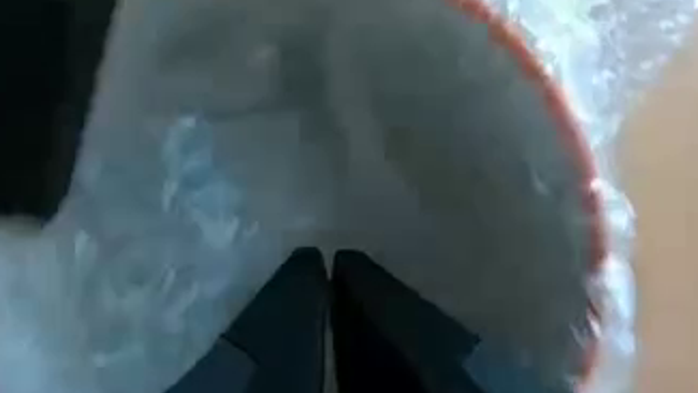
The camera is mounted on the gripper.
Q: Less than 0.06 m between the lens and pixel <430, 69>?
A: no
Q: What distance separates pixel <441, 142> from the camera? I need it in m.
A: 0.11 m
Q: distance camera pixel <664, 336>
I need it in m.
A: 0.19 m
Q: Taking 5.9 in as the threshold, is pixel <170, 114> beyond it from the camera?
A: no
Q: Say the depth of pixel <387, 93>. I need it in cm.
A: 11 cm
